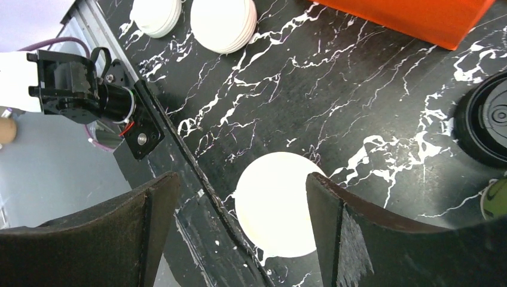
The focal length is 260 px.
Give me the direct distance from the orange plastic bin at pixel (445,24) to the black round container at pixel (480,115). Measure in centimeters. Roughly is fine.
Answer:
Around 9 cm.
